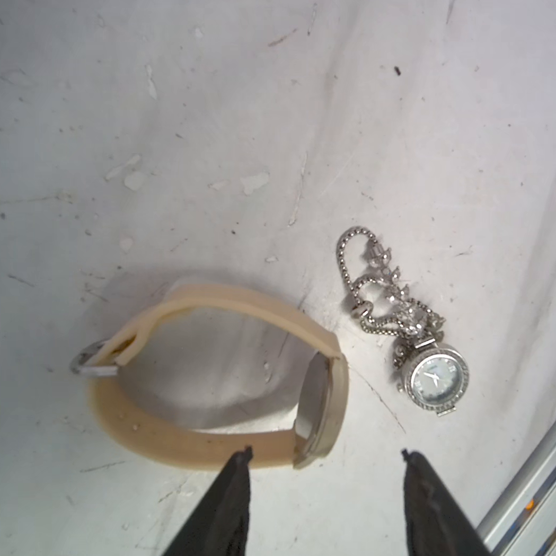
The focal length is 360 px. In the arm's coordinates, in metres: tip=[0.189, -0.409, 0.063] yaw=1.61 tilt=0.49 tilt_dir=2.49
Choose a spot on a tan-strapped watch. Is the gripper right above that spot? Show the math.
Tan-strapped watch: pixel (172, 433)
Going straight down, the gripper lands at: (303, 417)
Error right in the image ≈ -0.043 m
Error up in the image ≈ -0.002 m
Image right, in the arm's axes = (cos(yaw), sin(yaw)) = (cos(1.61), sin(1.61)) = (-0.039, 0.999)
Image up, in the arm's axes = (-sin(yaw), cos(yaw)) = (-0.999, -0.039)
Move = error right × image right + error up × image up = -0.043 × (-0.039, 0.999) + (-0.002) × (-0.999, -0.039) = (0.004, -0.043) m
New position = tip + move = (0.189, -0.409) + (0.004, -0.043) = (0.193, -0.452) m
Length of the move = √(0.004² + (-0.043)²) = 0.043 m
Lined up (within 0.02 m)? 0.043 ≥ 0.02, so no
